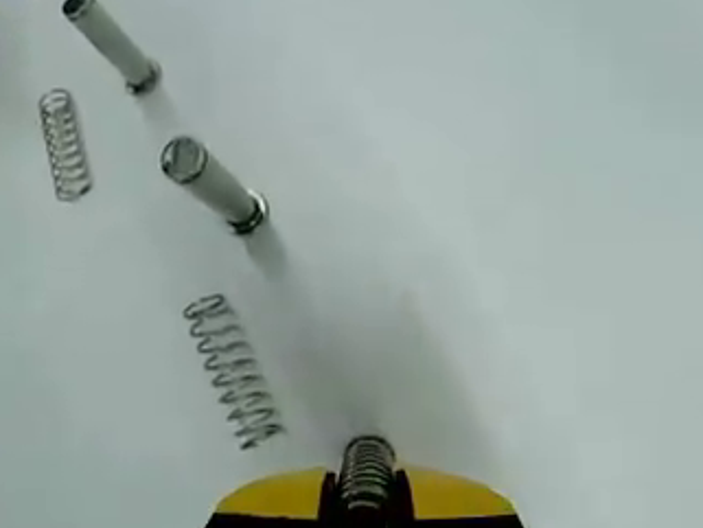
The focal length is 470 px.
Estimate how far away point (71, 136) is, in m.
0.169
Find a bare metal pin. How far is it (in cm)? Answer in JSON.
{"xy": [84, 14], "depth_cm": 11.8}
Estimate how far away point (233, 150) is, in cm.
16.4
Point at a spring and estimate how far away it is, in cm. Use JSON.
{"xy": [231, 364], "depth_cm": 15.2}
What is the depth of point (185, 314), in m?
0.156
